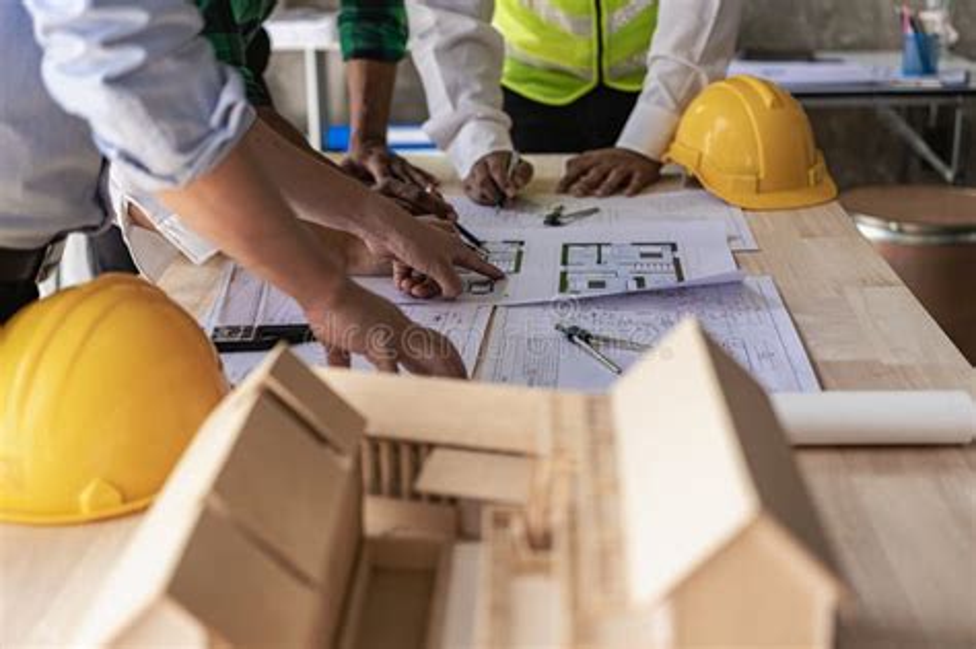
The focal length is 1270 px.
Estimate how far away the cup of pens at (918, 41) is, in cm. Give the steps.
Edges: (907, 5), (907, 76)
Actual size ≈ 17.7 cm
Size in the image = 76 − 5 = 71 px
Distance = focal length × actual size / size in the image = 1270 × 17.7 / 71 = 316.6 cm
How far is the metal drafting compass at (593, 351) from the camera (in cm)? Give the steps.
Edges: (557, 323), (622, 371)
Actual size ≈ 8.5 cm
Size in the image = √((622 − 557)² + (371 − 323)²) = 81 px
Distance = focal length × actual size / size in the image = 1270 × 8.5 / 81 = 133.3 cm
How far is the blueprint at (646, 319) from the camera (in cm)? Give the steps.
Edges: (475, 373), (816, 373)
Actual size ≈ 36.7 cm
Size in the image = 816 − 475 = 341 px
Distance = focal length × actual size / size in the image = 1270 × 36.7 / 341 = 136.7 cm
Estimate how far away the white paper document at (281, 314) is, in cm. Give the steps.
Edges: (203, 325), (480, 349)
Actual size ≈ 31.6 cm
Size in the image = √((480 − 203)² + (349 − 325)²) = 278 px
Distance = focal length × actual size / size in the image = 1270 × 31.6 / 278 = 144.4 cm
